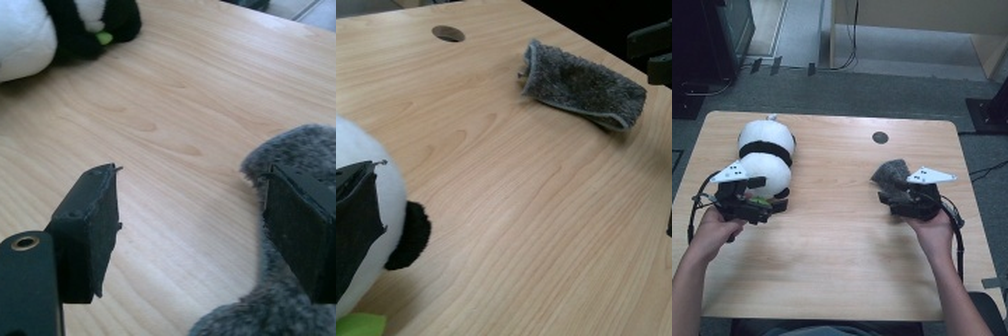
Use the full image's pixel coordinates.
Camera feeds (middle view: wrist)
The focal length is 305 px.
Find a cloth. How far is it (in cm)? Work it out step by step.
Pixel: (584, 86)
Endpoints: (571, 112), (591, 63)
Size in pixels = √((591 − 571)² + (112 − 63)²) = 53 px
Physical size ≈ 6.1 cm
Depth = focal length × physical size ÷ size in pixels = 305 × 6.1 ÷ 53 = 35.1 cm
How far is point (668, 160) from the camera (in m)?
0.368
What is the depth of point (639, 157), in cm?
35.7
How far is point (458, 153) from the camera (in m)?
0.287
